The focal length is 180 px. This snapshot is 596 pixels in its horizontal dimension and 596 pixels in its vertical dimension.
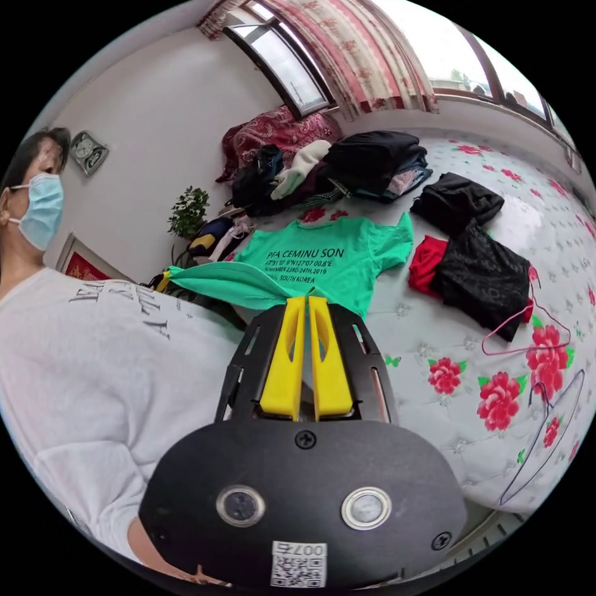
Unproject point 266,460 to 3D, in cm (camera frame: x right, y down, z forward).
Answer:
(-0.9, 4.7, 3.7)

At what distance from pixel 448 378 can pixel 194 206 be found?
5.268ft

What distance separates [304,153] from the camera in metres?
0.677

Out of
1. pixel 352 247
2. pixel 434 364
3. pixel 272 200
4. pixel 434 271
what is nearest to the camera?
pixel 434 364

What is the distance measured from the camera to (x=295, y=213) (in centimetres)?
88.9

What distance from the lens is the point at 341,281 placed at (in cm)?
51.0

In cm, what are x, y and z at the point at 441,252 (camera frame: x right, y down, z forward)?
(39.2, -12.9, 38.4)

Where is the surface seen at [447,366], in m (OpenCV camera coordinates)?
(0.314, 0.140, 0.277)

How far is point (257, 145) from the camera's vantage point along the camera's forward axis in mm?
1133

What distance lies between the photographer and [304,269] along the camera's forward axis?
612mm

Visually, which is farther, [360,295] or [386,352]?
[360,295]

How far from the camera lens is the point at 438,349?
303 mm

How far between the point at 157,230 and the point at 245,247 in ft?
3.771

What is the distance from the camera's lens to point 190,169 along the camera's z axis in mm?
1224

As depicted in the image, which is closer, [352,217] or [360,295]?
[360,295]

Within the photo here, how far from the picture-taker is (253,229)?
1.011 metres

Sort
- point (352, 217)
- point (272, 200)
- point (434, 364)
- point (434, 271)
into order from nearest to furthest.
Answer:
point (434, 364) → point (434, 271) → point (352, 217) → point (272, 200)

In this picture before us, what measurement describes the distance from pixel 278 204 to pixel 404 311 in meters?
0.855

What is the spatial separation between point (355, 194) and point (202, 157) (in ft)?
5.060

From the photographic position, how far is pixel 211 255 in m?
0.931

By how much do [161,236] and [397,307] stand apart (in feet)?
6.080

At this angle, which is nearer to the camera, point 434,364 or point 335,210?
point 434,364

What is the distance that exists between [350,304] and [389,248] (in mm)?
215
